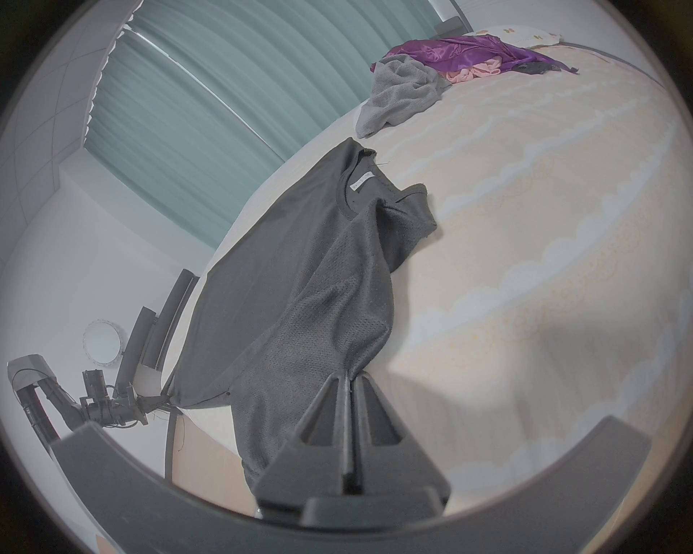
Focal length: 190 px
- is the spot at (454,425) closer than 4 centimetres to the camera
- nope
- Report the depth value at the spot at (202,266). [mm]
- Maybe 2101 millimetres.
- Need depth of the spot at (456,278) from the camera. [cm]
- I'd say 9.7 centimetres.
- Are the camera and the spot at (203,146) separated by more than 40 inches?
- yep
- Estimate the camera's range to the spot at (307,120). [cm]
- It's about 116.3 centimetres away.
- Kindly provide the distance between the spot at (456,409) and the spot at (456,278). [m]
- Close to 0.068 metres.
